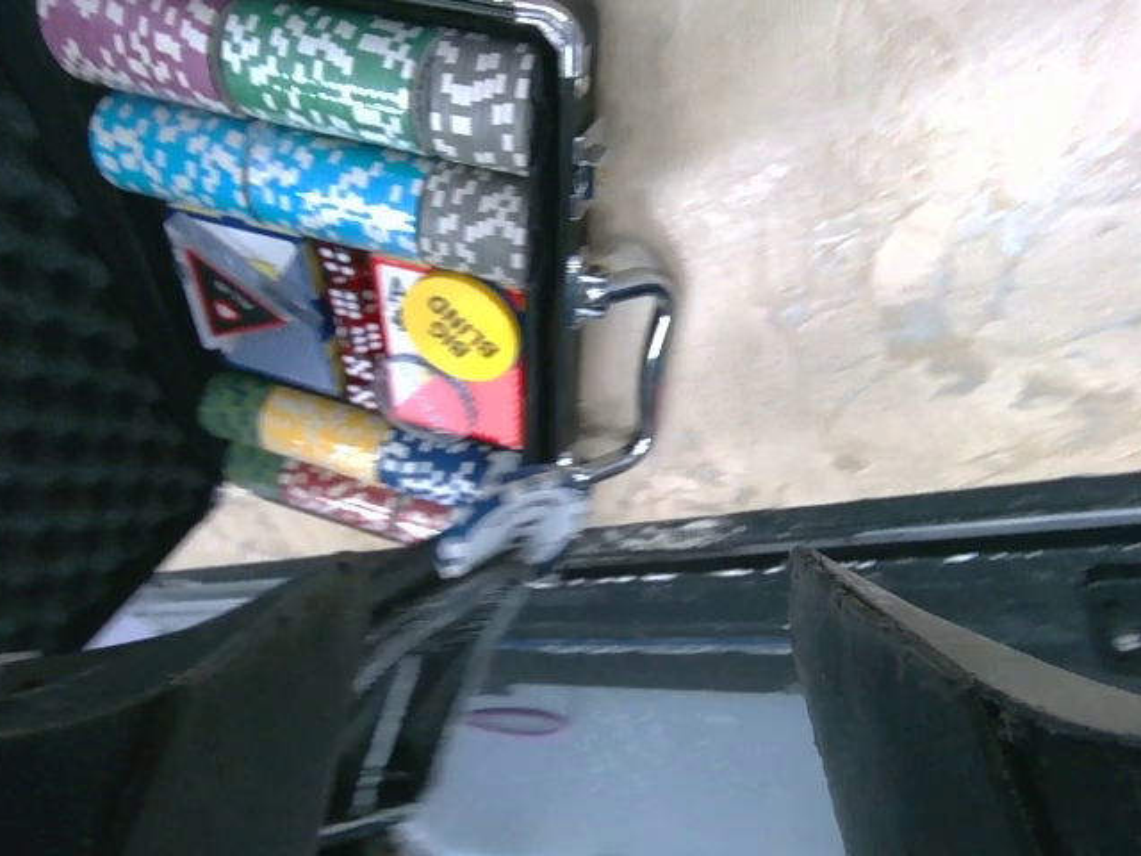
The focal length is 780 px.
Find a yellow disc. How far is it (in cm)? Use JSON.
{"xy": [459, 316], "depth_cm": 30.1}
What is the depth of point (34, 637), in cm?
35.9
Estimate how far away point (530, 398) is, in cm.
32.1
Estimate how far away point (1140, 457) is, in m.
0.291
